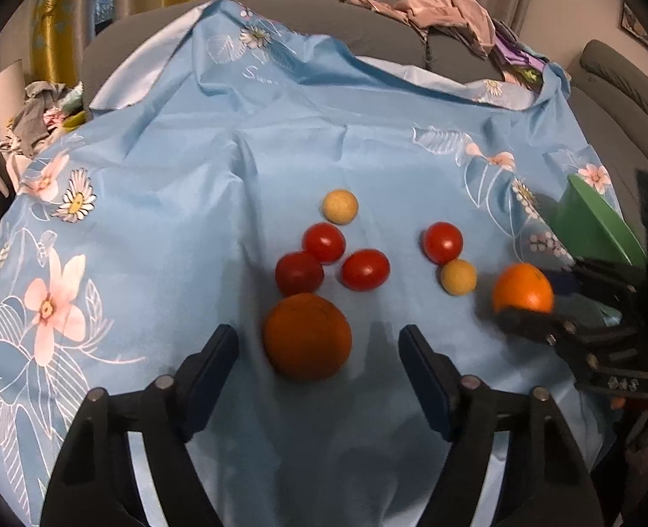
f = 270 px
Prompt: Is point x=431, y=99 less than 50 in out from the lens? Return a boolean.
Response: true

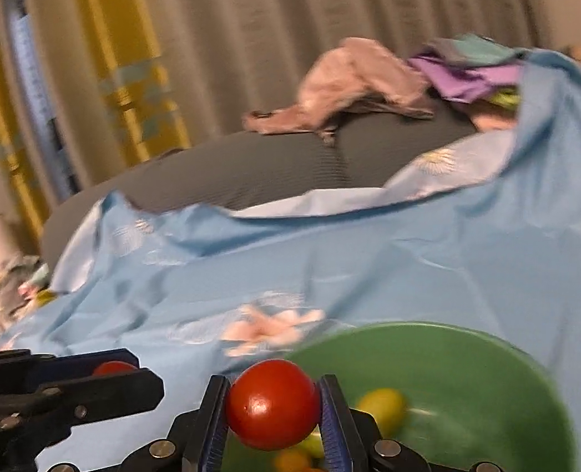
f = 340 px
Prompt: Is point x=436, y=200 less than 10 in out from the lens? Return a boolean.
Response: false

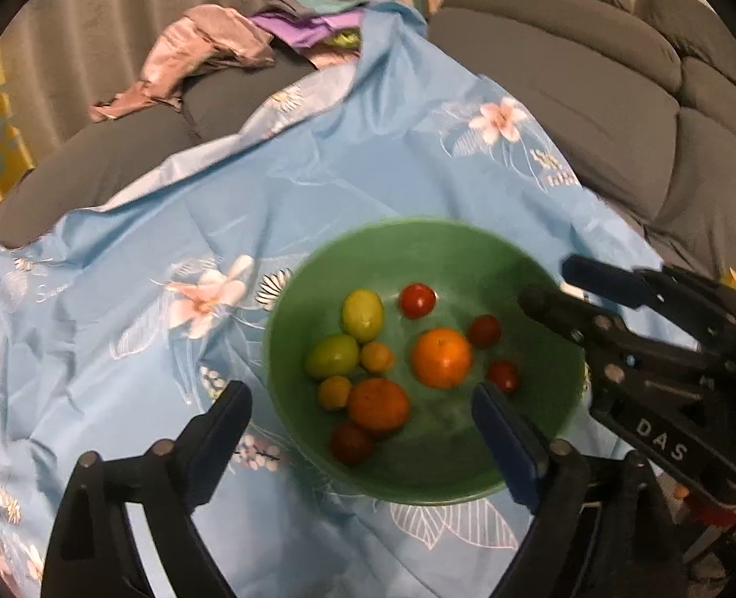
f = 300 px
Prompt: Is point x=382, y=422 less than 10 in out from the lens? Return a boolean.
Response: true

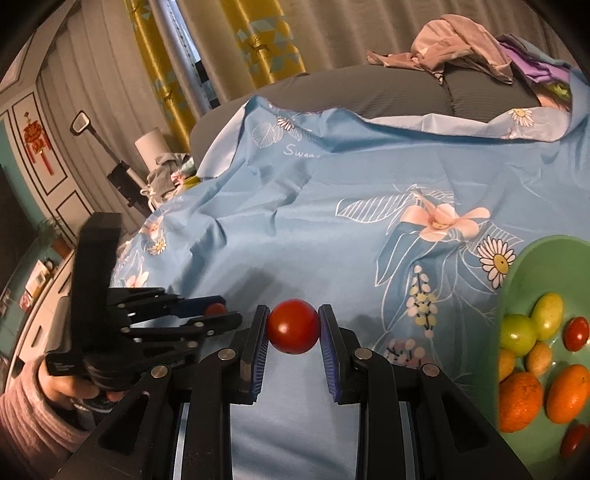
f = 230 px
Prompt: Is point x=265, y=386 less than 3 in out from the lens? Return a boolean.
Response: false

